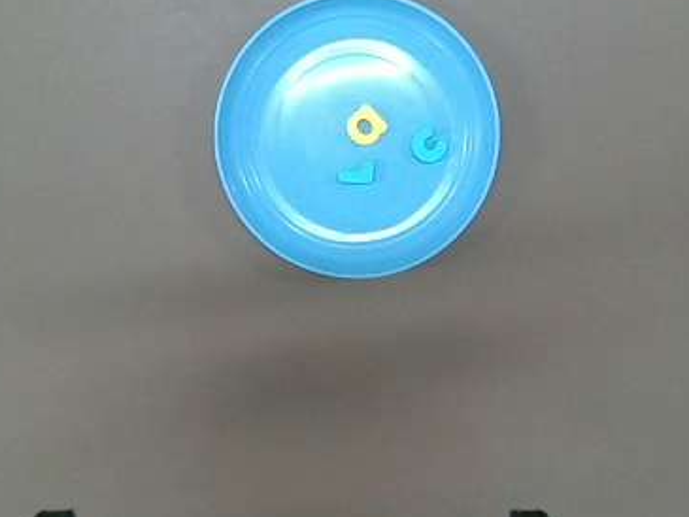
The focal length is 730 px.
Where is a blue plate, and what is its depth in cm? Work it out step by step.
Position in the image: (359, 117)
Edges: (216, 133), (499, 133)
Size in the image = 499 - 216 = 283 px
Real size ~ 19.7 cm
Distance from the camera = focal length * real size / size in the image = 730 * 19.7 / 283 = 50.8 cm
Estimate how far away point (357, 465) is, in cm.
57.9
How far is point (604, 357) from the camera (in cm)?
56.6
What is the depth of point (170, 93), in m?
0.522
